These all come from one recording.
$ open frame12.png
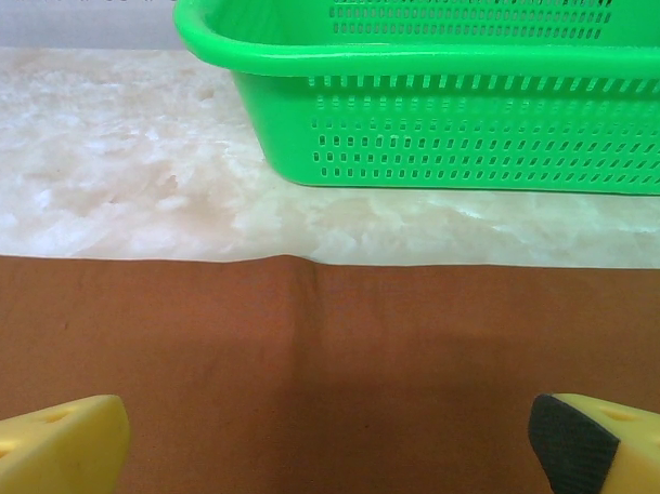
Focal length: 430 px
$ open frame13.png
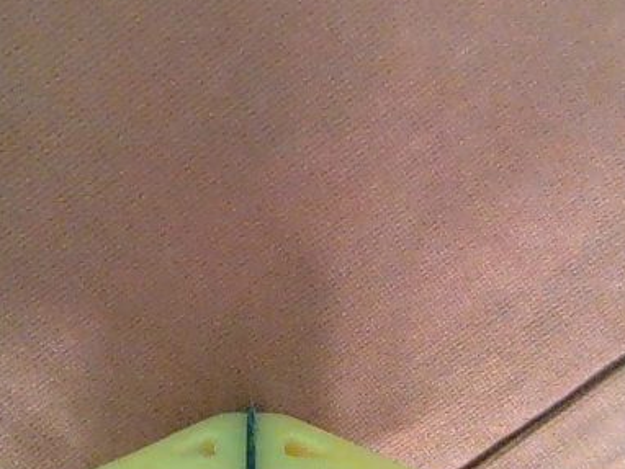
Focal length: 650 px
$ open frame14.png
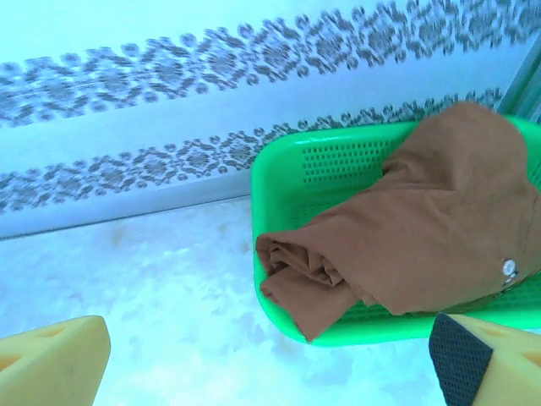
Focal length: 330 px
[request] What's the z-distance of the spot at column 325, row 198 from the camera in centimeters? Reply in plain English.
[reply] The distance from the camera to the spot at column 325, row 198 is 48.5 cm.
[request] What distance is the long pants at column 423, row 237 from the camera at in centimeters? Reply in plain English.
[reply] The long pants at column 423, row 237 have a depth from the camera of 27.4 cm.
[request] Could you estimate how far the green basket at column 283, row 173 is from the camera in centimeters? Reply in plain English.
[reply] The range from the camera to the green basket at column 283, row 173 is 44.4 cm.
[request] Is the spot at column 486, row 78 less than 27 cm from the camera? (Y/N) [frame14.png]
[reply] N
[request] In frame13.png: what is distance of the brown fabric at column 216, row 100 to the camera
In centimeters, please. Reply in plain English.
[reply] The range from the camera to the brown fabric at column 216, row 100 is 8.2 cm.
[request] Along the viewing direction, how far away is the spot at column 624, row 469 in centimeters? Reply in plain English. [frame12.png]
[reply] The depth at the spot at column 624, row 469 is 6.7 cm.
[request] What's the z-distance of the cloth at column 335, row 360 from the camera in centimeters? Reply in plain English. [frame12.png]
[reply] The estimated depth of the cloth at column 335, row 360 from the camera is 18.4 cm.
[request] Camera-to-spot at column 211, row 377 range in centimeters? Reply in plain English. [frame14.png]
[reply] In camera coordinates, the spot at column 211, row 377 has a depth of 35.6 cm.
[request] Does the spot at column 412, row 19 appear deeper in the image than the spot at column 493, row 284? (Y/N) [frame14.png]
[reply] Y
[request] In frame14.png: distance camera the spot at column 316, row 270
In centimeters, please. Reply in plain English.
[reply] From the look of it, the spot at column 316, row 270 is 29.0 cm from the camera.
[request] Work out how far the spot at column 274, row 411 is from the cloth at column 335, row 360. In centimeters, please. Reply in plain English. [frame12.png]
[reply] A string stretched from the spot at column 274, row 411 to the cloth at column 335, row 360 would measure 3.3 cm.
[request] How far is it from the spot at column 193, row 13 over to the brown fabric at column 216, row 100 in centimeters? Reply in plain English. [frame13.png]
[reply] Between the spot at column 193, row 13 and the brown fabric at column 216, row 100, the distance is 1.1 cm.
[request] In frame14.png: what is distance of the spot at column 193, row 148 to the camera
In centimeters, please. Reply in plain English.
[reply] From the look of it, the spot at column 193, row 148 is 44.5 cm from the camera.
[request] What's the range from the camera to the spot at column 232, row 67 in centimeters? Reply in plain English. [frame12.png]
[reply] The range from the camera to the spot at column 232, row 67 is 17.8 cm.
